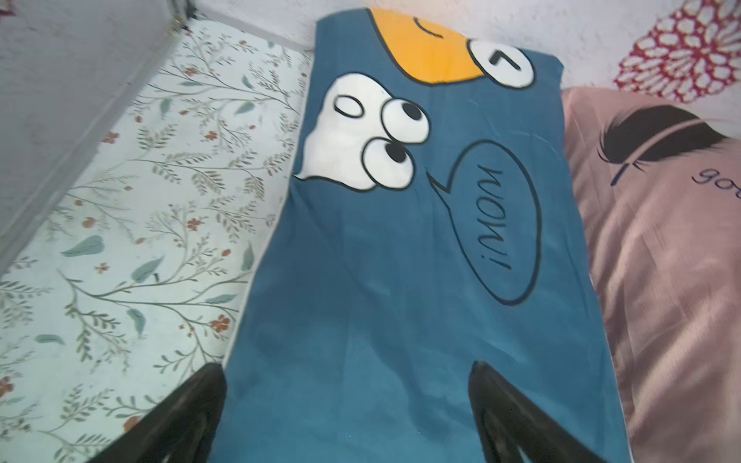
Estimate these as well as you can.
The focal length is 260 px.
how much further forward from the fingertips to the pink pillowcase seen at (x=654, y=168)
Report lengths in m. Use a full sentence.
In the gripper's forward direction, the gap from the tips to the pink pillowcase seen at (x=654, y=168) measures 0.24 m.
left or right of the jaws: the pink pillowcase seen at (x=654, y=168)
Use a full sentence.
Compared with the jaws, the pink pillowcase seen at (x=654, y=168) is off to the right.
